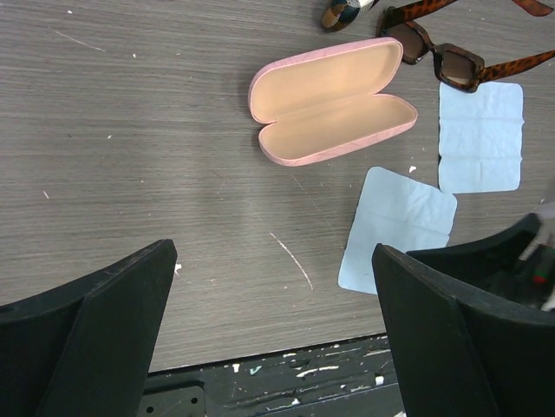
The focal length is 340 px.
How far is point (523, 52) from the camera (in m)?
0.429
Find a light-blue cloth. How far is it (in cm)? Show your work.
Pixel: (480, 122)
Edges: (481, 85), (481, 191)
Size in pixels = 191 - 85 = 106 px
Actual size: about 13.0 cm
Distance from the camera = focal length * actual size / size in pixels = 340 * 13.0 / 106 = 41.7 cm
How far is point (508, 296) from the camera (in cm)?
20.4
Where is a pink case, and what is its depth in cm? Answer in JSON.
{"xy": [323, 109], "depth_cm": 34.1}
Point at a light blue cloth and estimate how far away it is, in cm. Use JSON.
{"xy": [403, 213], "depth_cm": 39.2}
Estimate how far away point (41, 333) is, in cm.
6.5
